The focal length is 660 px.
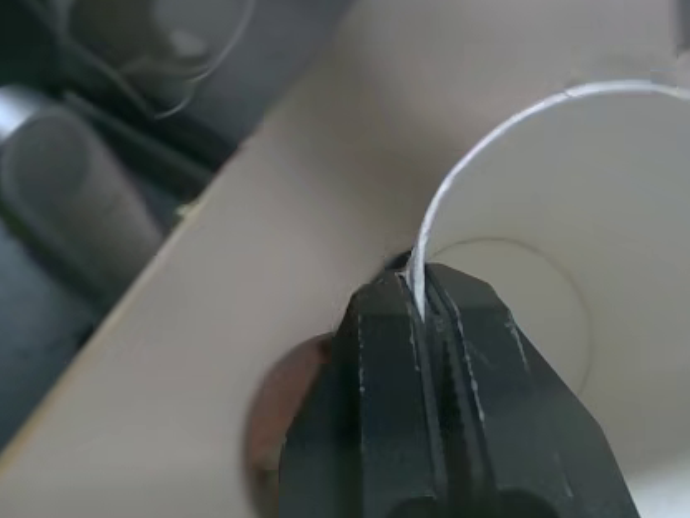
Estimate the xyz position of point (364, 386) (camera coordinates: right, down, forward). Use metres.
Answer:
(0.002, 0.013, 0.066)

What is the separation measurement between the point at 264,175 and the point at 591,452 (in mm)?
298

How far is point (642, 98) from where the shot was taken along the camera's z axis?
8.2cm

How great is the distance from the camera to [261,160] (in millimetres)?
349

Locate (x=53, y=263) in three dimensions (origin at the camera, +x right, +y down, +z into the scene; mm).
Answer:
(-205, 3, 466)

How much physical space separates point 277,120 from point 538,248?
24.7cm

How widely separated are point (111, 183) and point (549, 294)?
387mm

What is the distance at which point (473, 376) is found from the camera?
6.6cm

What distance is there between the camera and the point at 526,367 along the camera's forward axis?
6.7 centimetres

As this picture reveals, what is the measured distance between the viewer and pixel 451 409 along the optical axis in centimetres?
6.6

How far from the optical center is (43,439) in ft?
0.896

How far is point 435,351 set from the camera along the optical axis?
0.074 metres

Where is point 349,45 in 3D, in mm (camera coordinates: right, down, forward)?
(3, -129, 392)

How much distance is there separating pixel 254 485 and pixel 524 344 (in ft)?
0.781

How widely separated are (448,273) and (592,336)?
7.7cm

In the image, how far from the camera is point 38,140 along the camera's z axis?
16.51 inches

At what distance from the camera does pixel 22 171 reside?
1.356 ft
